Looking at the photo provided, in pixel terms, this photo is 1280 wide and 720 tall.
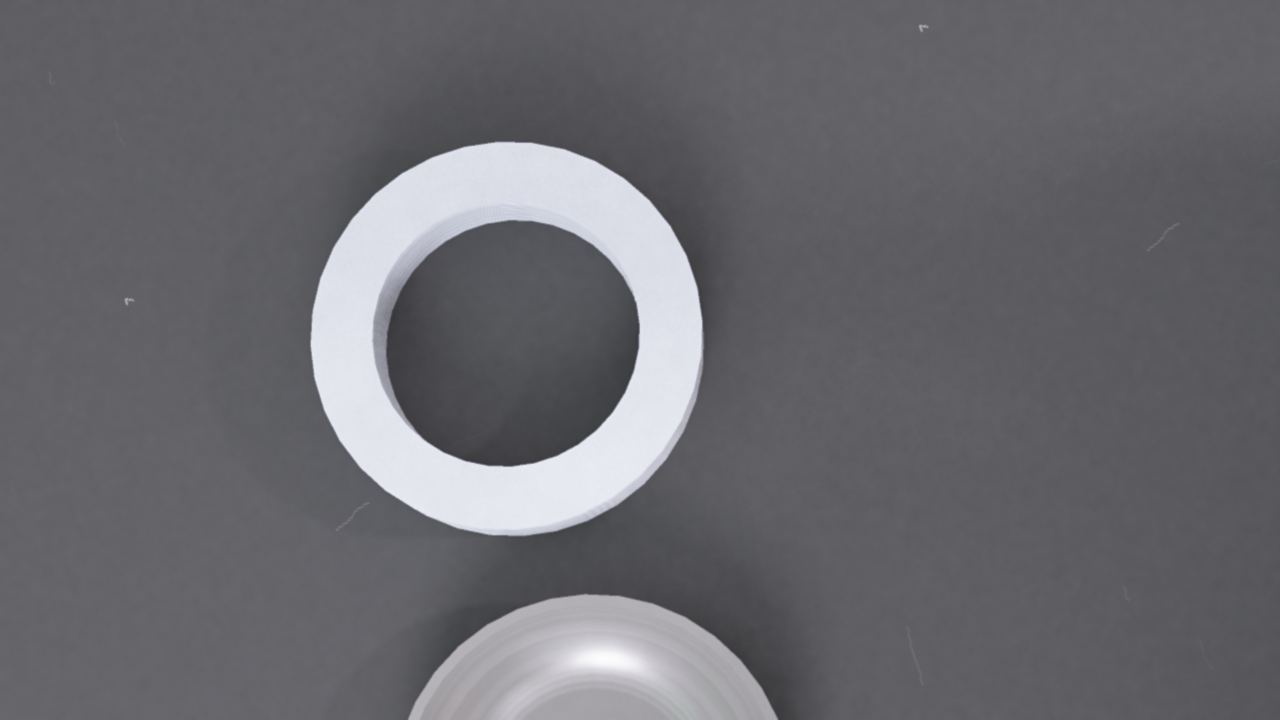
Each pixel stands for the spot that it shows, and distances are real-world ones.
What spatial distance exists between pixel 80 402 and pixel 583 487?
155 millimetres

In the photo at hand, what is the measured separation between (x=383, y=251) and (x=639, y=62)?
0.098 meters

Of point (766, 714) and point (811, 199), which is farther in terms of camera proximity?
point (811, 199)

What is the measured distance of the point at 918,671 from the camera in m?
0.623

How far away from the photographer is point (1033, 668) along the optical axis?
621mm

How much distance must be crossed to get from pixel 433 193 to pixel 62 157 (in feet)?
0.392

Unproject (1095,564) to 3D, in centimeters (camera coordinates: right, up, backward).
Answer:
(13.0, -5.8, -62.5)

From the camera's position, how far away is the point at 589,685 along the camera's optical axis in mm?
622

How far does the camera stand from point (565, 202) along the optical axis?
0.624 meters

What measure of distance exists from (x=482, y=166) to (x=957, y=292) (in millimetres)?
143

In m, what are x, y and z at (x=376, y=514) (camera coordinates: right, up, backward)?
(-0.077, -0.045, -0.637)

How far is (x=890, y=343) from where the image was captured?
0.637 meters

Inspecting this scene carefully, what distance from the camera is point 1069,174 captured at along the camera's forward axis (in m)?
0.642

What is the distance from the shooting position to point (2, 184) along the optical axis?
65.8 cm

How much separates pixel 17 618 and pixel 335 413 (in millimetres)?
114

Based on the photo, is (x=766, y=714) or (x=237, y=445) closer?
(x=766, y=714)

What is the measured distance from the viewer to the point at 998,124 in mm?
646

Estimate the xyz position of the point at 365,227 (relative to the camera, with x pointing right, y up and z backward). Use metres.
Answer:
(-0.078, 0.038, -0.626)

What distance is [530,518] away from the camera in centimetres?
61.0

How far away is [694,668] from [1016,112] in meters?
0.189
